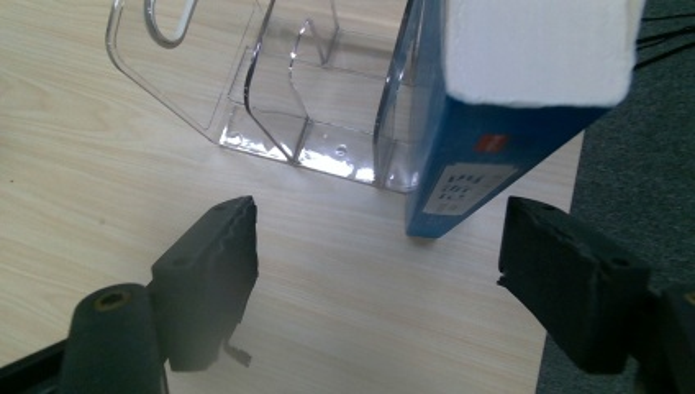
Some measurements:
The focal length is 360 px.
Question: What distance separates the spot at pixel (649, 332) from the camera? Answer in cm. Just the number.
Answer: 6.3

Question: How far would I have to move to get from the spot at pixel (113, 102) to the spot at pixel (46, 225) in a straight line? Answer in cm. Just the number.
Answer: 13.5

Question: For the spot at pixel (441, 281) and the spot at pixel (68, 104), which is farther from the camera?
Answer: spot at pixel (68, 104)

